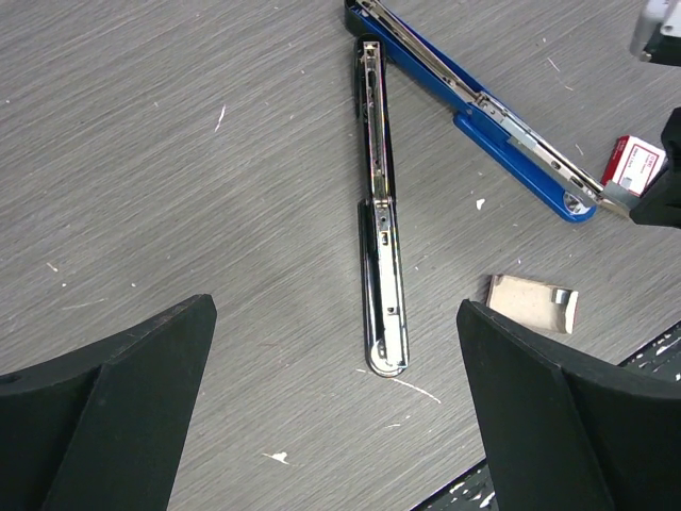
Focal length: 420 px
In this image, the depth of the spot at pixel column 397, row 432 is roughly 357 millimeters.
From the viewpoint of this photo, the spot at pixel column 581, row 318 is 377 millimeters away.
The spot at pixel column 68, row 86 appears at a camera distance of 352 millimeters.
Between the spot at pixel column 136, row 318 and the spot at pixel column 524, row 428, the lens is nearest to the spot at pixel column 524, row 428.
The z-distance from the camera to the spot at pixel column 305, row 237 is 360 millimeters.
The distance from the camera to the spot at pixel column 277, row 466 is 346 millimeters.
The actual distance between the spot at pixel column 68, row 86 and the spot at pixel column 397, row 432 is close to 408 millimeters.
